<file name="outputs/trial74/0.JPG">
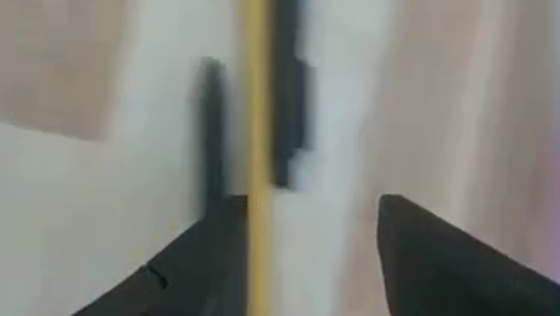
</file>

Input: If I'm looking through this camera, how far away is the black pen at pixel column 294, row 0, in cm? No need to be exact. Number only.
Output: 18
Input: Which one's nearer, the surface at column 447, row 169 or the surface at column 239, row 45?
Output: surface at column 239, row 45
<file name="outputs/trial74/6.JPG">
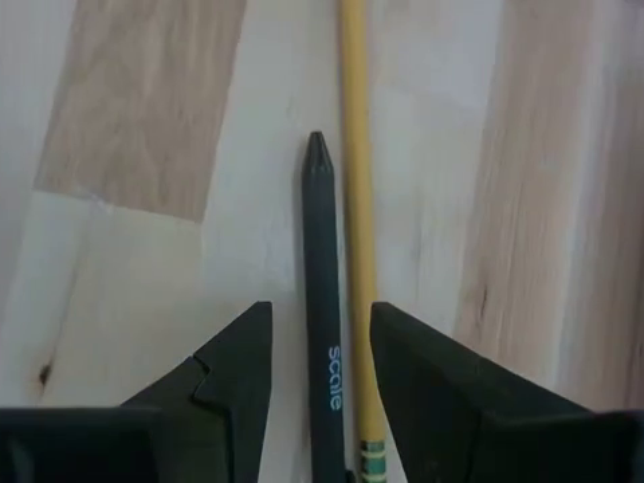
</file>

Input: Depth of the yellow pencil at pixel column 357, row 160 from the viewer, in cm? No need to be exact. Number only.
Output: 13
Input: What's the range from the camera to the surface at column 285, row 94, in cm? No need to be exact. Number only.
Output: 13
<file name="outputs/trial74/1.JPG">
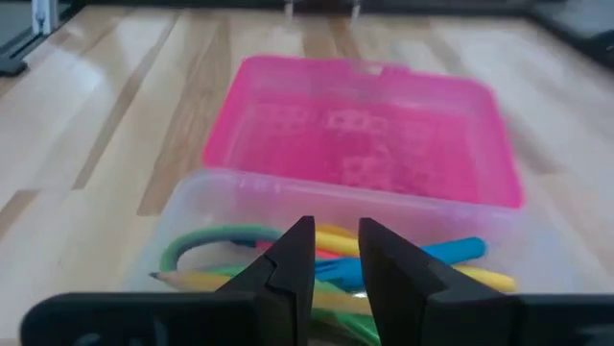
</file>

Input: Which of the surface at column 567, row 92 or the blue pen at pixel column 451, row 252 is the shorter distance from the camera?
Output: blue pen at pixel column 451, row 252
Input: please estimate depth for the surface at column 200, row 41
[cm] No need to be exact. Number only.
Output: 41
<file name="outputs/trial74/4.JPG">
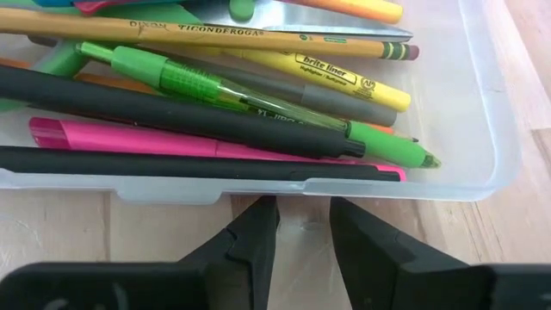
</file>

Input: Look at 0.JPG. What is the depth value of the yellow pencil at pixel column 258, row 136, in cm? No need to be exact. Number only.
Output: 18
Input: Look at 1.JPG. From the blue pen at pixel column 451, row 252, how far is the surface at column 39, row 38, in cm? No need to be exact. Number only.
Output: 51
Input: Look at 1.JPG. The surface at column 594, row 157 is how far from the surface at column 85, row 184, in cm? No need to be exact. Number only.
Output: 43
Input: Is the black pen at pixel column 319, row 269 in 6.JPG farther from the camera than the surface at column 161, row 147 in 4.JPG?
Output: Yep.
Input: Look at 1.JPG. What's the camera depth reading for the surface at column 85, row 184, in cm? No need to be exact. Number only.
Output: 23
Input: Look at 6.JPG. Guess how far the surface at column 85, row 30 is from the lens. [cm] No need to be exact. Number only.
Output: 12
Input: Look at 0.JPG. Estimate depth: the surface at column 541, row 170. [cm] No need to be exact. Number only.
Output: 22
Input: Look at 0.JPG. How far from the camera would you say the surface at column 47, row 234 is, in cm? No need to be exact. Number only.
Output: 17
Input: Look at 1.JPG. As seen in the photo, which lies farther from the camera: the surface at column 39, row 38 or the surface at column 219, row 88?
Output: surface at column 39, row 38
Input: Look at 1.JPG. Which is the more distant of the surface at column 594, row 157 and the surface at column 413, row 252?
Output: surface at column 594, row 157
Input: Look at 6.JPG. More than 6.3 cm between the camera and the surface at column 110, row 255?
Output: Yep.
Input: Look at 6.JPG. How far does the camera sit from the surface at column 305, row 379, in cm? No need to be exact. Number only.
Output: 13
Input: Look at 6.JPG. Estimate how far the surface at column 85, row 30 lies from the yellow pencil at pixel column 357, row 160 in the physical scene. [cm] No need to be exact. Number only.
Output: 9
